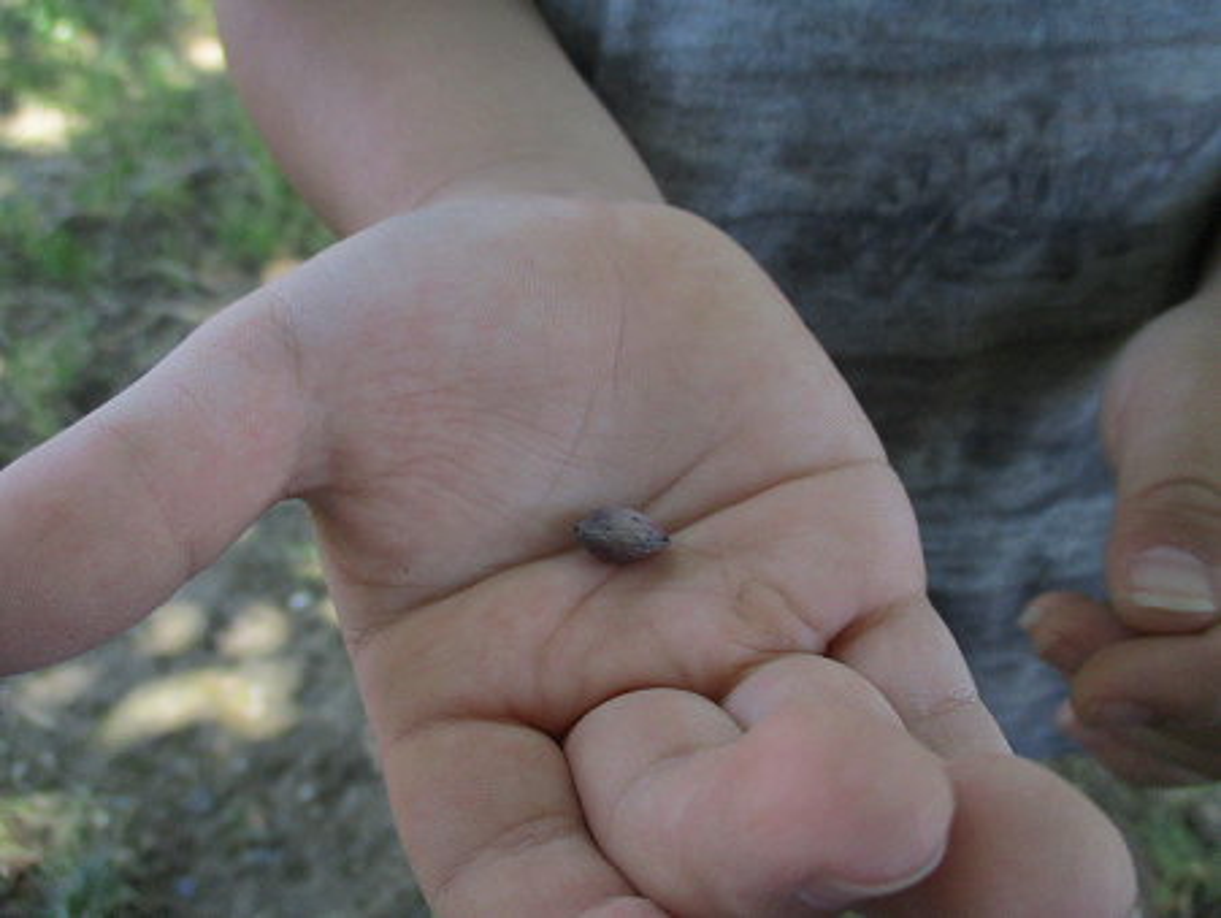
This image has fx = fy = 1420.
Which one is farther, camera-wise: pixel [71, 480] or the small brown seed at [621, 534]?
The small brown seed at [621, 534] is deeper.
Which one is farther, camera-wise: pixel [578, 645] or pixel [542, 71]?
Pixel [542, 71] is deeper.
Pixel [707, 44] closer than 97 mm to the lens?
No
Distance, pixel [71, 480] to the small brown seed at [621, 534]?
Best guess: 64 mm.
